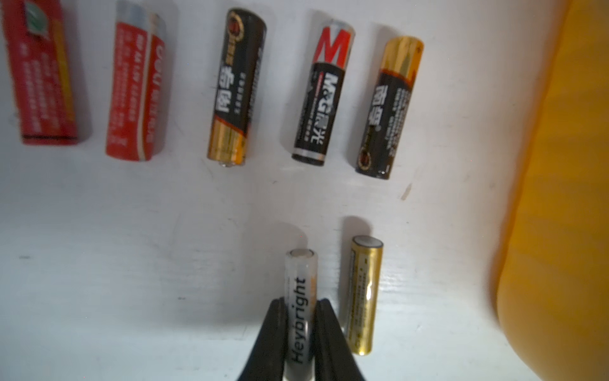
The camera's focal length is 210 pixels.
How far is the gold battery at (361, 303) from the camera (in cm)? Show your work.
Actual span ≈ 4.9 cm
Opposite edges: (357, 354), (368, 236)
Span in the image = √((368 - 357)² + (354 - 236)²) = 119 px
Distance = focal length · actual span / span in the image = 210 · 4.9 / 119 = 8.6 cm
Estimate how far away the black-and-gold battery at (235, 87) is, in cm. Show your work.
Actual span ≈ 1.3 cm
Opposite edges: (217, 85), (255, 90)
Span in the image = √((255 - 217)² + (90 - 85)²) = 38 px
Distance = focal length · actual span / span in the image = 210 · 1.3 / 38 = 7.2 cm
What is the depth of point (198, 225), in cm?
9.2
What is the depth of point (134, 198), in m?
0.088
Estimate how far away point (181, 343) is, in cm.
10.0
